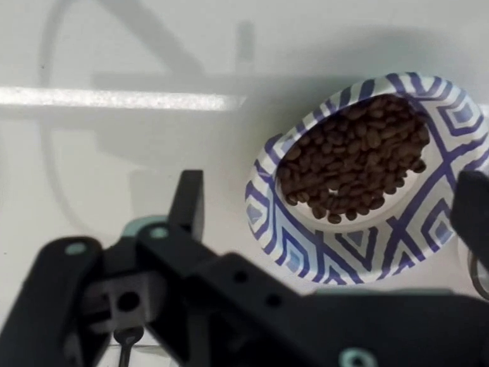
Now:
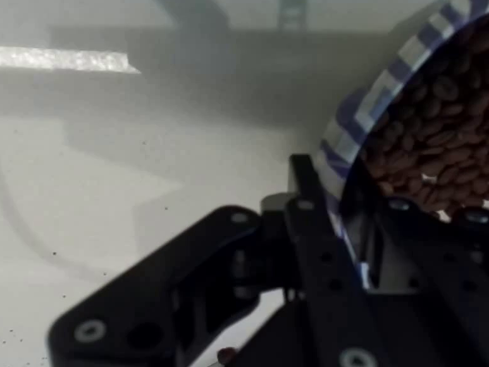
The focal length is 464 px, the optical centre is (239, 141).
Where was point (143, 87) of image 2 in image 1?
[149, 110]
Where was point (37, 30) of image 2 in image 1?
[84, 77]
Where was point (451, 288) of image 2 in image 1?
on the gripper
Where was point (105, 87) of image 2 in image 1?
[124, 111]
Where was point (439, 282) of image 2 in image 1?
on the gripper
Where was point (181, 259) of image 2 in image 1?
on the gripper
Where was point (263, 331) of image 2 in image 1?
on the gripper
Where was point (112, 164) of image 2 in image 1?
[127, 161]
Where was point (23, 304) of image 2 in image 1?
hidden
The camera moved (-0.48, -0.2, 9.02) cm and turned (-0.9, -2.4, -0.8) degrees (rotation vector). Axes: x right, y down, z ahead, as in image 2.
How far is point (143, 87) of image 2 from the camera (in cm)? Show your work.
Same point in image 1: (149, 110)
Lens distortion: small
Without the rotation = (149, 110) rotated by (0.9, 2.4, 0.8) degrees = (169, 102)
Shift in x = 169 - 143 = 26 px
Pixels from centre = 169 - 239 = -70 px
Depth = (focal length * move right - pixels from centre * move ahead) / shift = (464 * (-0.48) - (-70) * 9.02) / 26 = (-222.72 - (-631.4)) / 26 = 408.68 / 26 = 15.7 cm
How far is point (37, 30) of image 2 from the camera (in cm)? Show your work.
Same point in image 1: (84, 77)
Lens distortion: small
Without the rotation = (84, 77) rotated by (0.9, 2.4, 0.8) degrees = (106, 68)
Shift in x = 106 - 37 = 69 px
Pixels from centre = 106 - 239 = -133 px
Depth = (focal length * move right - pixels from centre * move ahead) / shift = (464 * (-0.48) - (-133) * 9.02) / 69 = (-222.72 - (-1199.66)) / 69 = 976.94 / 69 = 14.2 cm
